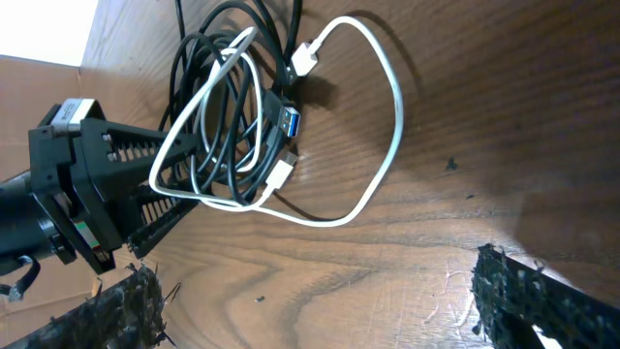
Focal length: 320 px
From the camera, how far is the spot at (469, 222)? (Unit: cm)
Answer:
12
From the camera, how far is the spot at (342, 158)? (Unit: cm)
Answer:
17
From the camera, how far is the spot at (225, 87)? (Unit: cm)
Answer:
24
